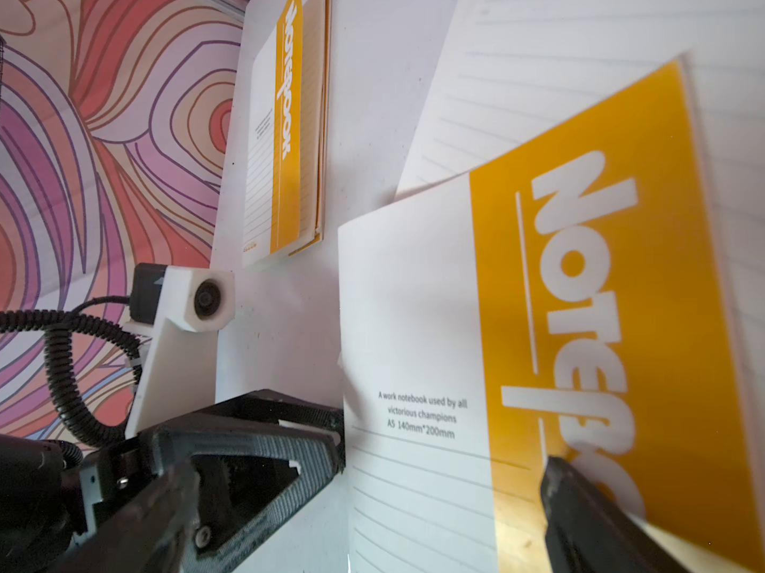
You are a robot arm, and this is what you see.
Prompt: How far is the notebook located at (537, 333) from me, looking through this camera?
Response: The camera depth at the notebook located at (537, 333) is 111 mm.

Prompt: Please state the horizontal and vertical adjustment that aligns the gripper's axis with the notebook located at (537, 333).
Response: To center the notebook located at (537, 333) on the tool axis, the gripper moves 49 mm to the right and 24 mm up.

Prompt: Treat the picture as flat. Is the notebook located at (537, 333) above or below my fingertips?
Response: The notebook located at (537, 333) appears above the fingertips in the picture.

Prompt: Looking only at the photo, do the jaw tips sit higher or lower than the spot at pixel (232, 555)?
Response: In the photo, the jaw tips appear higher than the spot at pixel (232, 555).

